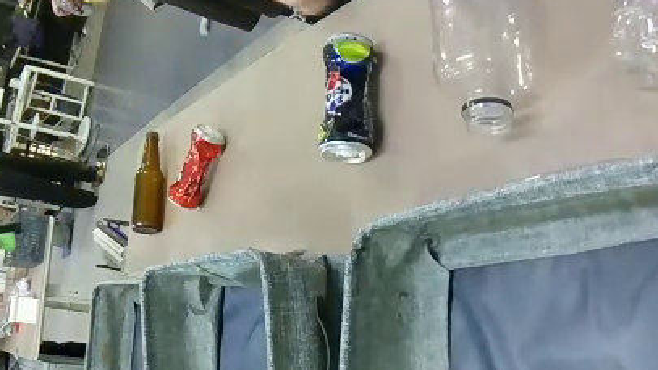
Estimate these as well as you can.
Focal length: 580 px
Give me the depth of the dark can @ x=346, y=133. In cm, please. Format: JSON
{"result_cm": 55.6}
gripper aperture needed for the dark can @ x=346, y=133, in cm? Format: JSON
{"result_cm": 4.5}
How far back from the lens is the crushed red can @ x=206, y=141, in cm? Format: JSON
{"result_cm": 85.8}
